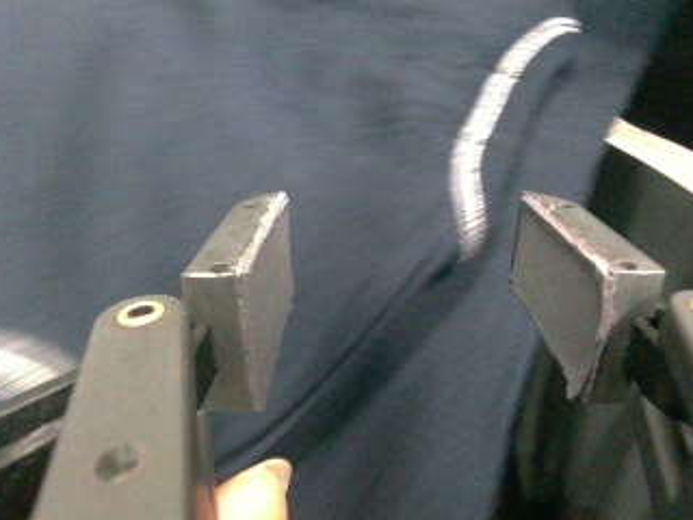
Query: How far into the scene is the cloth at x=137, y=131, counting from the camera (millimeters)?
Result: 190
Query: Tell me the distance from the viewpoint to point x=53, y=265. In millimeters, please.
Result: 157
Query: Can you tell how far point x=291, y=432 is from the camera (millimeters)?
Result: 135
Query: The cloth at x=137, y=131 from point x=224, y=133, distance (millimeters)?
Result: 33
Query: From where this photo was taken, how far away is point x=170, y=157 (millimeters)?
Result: 186
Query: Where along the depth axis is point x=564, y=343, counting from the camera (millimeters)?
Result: 93
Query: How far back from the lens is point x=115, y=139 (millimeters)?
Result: 186
